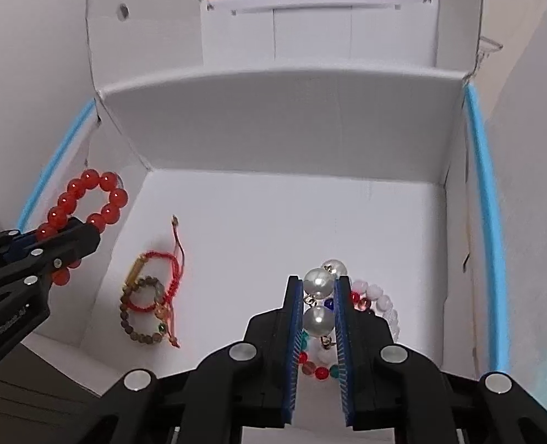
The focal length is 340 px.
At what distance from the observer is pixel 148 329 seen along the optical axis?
0.931ft

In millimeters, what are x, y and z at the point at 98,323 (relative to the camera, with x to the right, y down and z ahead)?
(-180, 103, 301)

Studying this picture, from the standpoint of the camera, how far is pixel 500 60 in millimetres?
364

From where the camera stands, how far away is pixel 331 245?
282 millimetres

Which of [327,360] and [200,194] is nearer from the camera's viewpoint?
[327,360]

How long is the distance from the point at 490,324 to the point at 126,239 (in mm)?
339

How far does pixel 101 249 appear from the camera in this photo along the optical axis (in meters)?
0.327

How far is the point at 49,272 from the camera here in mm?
149

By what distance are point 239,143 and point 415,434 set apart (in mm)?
291

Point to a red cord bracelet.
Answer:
[159, 265]

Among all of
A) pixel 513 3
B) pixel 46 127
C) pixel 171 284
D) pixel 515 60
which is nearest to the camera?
pixel 171 284

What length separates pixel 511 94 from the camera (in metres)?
0.323

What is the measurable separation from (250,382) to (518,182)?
313 mm

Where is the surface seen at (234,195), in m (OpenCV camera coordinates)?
(-0.039, -0.026, 0.336)

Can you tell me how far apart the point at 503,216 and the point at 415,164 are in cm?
9.5

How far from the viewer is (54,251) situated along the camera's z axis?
0.509 feet

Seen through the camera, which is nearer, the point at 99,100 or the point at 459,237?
the point at 459,237

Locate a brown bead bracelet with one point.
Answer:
(142,306)

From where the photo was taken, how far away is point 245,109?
27.2cm
